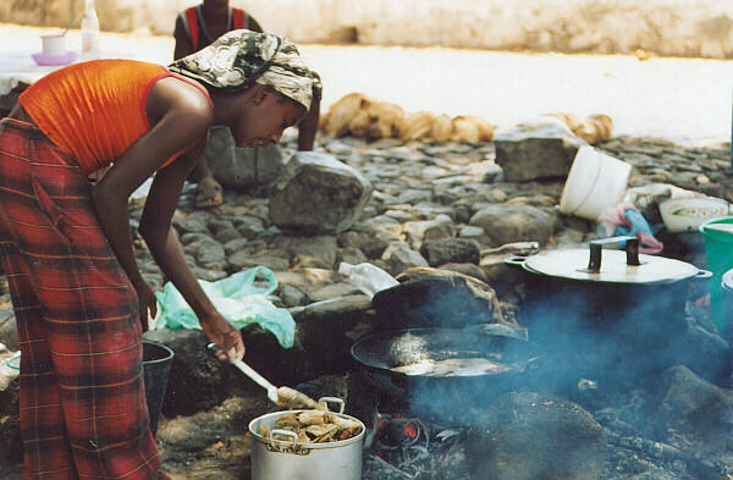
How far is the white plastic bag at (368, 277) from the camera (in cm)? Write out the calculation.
Edges: (338, 266), (399, 284)
True size ≈ 37.4 cm
Size in the image = sqrt((399 - 338)^2 + (284 - 266)^2) = 64 px
Focal length ≈ 840 px
Distance = focal length * true size / size in the image = 840 * 37.4 / 64 = 490.9 cm
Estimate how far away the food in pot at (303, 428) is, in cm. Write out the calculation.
Edges: (258, 428), (362, 427)
True size ≈ 37.6 cm
Size in the image = sqrt((362 - 258)^2 + (428 - 427)^2) = 104 px
Distance = focal length * true size / size in the image = 840 * 37.6 / 104 = 303.7 cm
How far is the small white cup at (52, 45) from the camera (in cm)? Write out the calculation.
Edges: (41, 43), (66, 43)
True size ≈ 17.3 cm
Size in the image = 66 - 41 = 25 px
Distance = focal length * true size / size in the image = 840 * 17.3 / 25 = 581.3 cm
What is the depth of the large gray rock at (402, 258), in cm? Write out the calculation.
Edges: (381, 259), (426, 260)
True size ≈ 29.9 cm
Size in the image = sqrt((426 - 381)^2 + (260 - 259)^2) = 45 px
Distance = focal length * true size / size in the image = 840 * 29.9 / 45 = 558.1 cm
